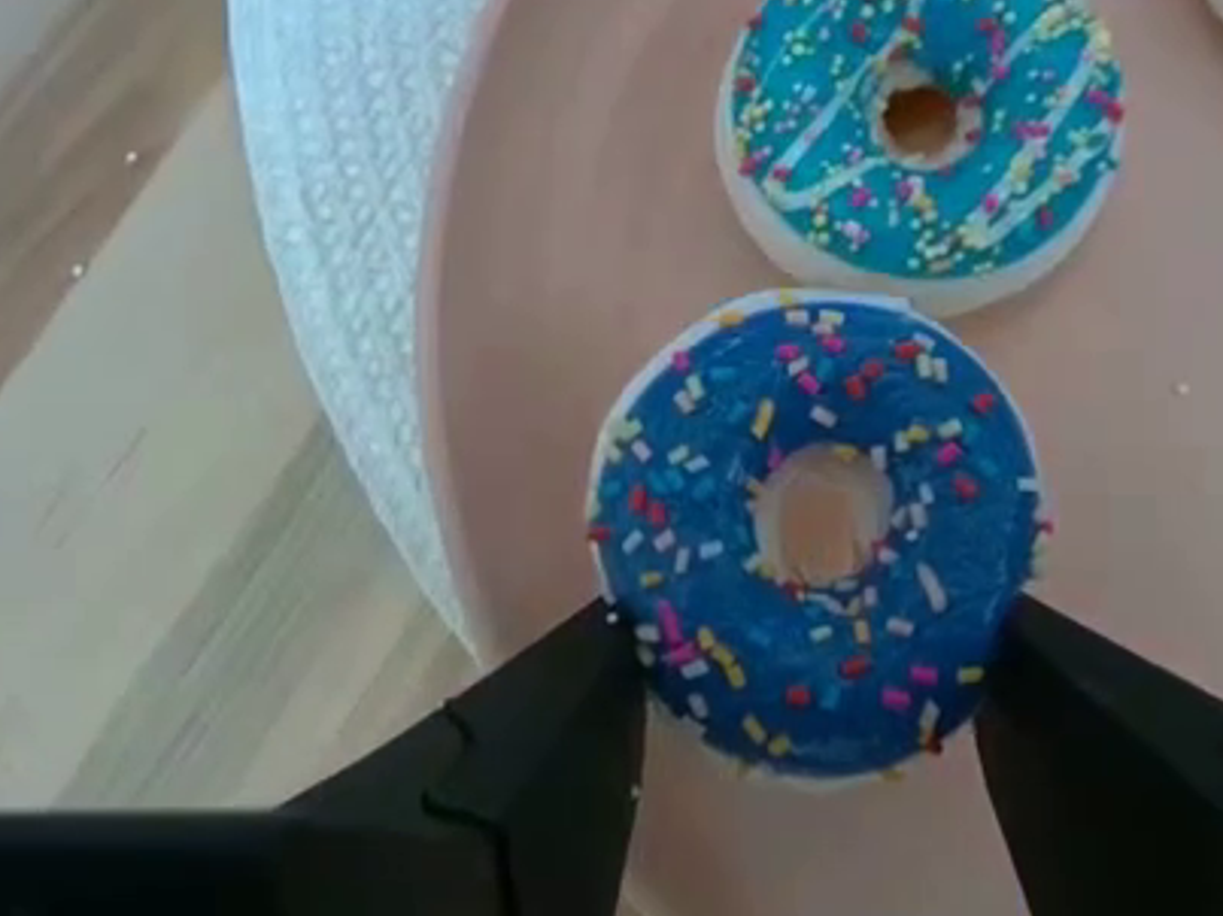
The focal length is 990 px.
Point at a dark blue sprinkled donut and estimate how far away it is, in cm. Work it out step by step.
Position in the image: (814, 529)
Endpoints: (710, 745), (904, 307)
Size in pixels = sqrt((904 - 710)**2 + (745 - 307)**2) = 479 px
Physical size ~ 4.5 cm
Distance from the camera = focal length * physical size / size in pixels = 990 * 4.5 / 479 = 9.3 cm
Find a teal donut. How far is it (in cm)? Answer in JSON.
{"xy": [918, 116], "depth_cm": 11.7}
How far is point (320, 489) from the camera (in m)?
0.139
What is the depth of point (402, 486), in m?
0.136
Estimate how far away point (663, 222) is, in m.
0.126
